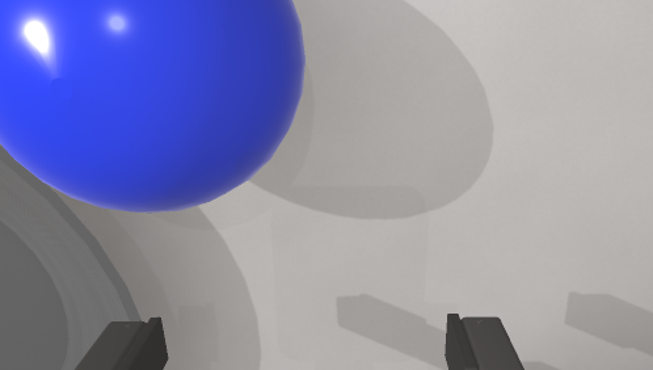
Distance of the ball at column 130, row 45 from the lens?
6.4 cm

depth from camera for the point at column 601, row 164
12.1 cm

Report the depth value at the point at column 310, row 99.
12.1 cm

camera to the point at column 459, row 180 distance pls
12.5 cm

Can you tell if the point at column 226, row 43 is closer to the camera than the point at column 577, row 133? (Y/N)
Y

how far the ball at column 130, row 45 from the point at column 310, row 99
6.0 cm

Tell me the distance between the point at column 577, row 133 and the point at column 226, row 43.
9.1 cm

